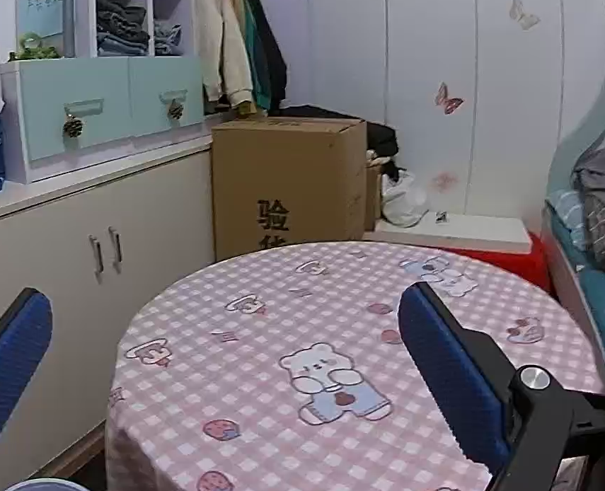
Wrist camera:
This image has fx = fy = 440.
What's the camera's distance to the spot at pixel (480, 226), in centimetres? 168.8
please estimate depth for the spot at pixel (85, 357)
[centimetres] 99.9
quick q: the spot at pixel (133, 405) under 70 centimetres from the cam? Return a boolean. true
